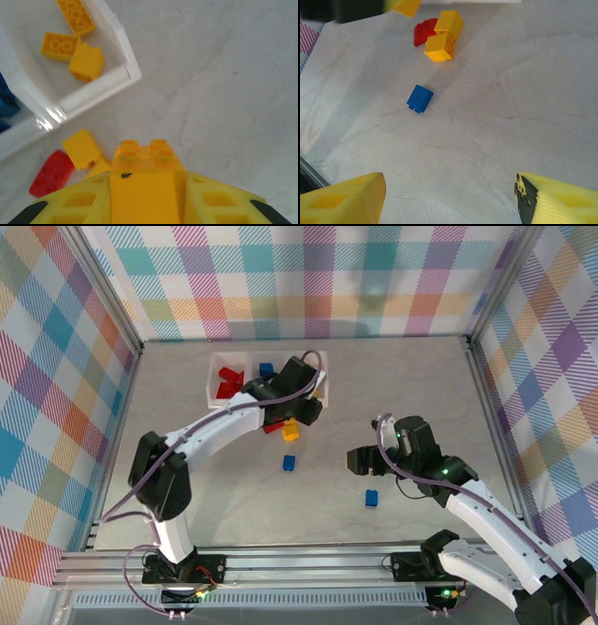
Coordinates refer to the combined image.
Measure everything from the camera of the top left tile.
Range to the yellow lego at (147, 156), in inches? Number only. 3.6
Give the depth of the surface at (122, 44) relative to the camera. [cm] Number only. 20.4
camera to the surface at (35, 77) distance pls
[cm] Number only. 20.5
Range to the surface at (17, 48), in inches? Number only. 7.9
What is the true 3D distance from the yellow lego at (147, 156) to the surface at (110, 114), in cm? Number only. 17.5
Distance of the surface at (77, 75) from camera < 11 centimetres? no
